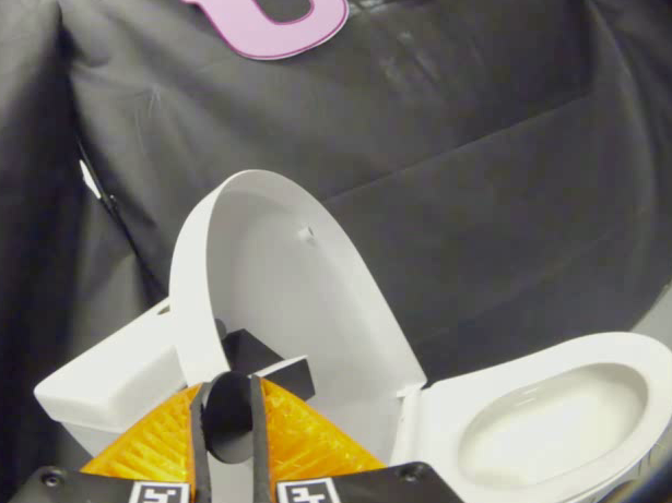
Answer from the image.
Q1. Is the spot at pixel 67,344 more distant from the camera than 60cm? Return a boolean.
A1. false

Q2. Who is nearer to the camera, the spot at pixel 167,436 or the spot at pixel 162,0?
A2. the spot at pixel 167,436

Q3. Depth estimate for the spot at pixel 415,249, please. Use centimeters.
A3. 67.3cm

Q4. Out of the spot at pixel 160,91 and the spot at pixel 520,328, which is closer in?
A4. the spot at pixel 160,91

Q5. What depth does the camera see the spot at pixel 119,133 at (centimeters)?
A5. 54.4cm

